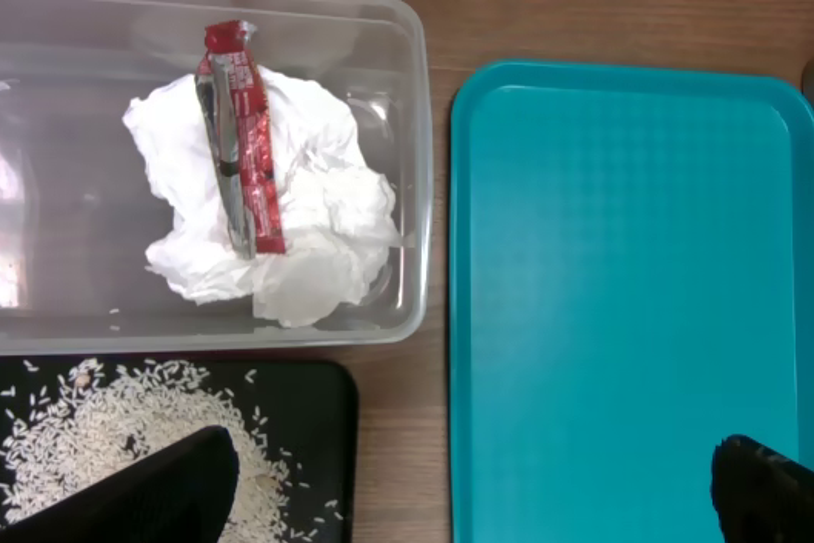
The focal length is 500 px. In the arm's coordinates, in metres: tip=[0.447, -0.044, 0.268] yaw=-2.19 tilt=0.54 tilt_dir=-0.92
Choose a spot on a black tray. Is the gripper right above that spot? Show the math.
Black tray: pixel (317, 423)
Spot straight below the gripper: (410, 344)
Gap right in the image ≈ -0.063 m
Gap up in the image ≈ -0.055 m
Image right, in the arm's axes = (cos(yaw), sin(yaw)) = (cos(-2.19), sin(-2.19)) = (-0.580, -0.814)
Image up, in the arm's axes = (-sin(yaw), cos(yaw)) = (0.814, -0.580)
Move = gap right × image right + gap up × image up = -0.063 × (-0.580, -0.814) + (-0.055) × (0.814, -0.580) = (-0.008, 0.083) m
Goal = tip + move = (0.447, -0.044) + (-0.008, 0.083) = (0.439, 0.039) m
Distance to move = √((-0.008)² + 0.083²) = 0.083 m
Lined up (within 0.02 m)? 0.083 ≥ 0.02, so no
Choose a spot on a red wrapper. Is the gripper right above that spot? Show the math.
Red wrapper: pixel (243, 131)
Spot straight below the gripper: (410, 344)
Gap right in the image ≈ -0.095 m
Gap up in the image ≈ 0.123 m
Image right, in the arm's axes = (cos(yaw), sin(yaw)) = (cos(-2.19), sin(-2.19)) = (-0.580, -0.814)
Image up, in the arm's axes = (-sin(yaw), cos(yaw)) = (0.814, -0.580)
Move = gap right × image right + gap up × image up = -0.095 × (-0.580, -0.814) + 0.123 × (0.814, -0.580) = (0.155, 0.006) m
Goal = tip + move = (0.447, -0.044) + (0.155, 0.006) = (0.602, -0.038) m
Distance to move = √(0.155² + 0.006²) = 0.155 m
Lined up (within 0.02 m)? 0.155 ≥ 0.02, so no
